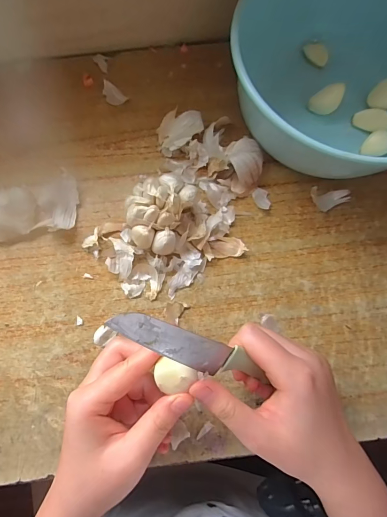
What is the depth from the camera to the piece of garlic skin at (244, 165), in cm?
29.2
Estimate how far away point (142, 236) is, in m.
0.27
